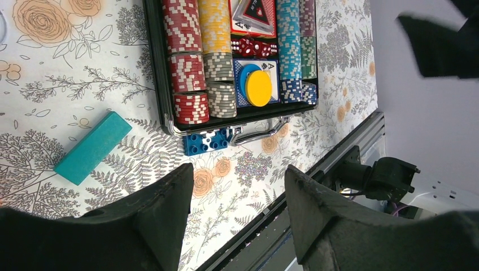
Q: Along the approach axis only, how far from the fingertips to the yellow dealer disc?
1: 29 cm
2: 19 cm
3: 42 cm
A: 2
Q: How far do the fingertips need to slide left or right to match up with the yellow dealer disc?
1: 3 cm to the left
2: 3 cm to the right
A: 2
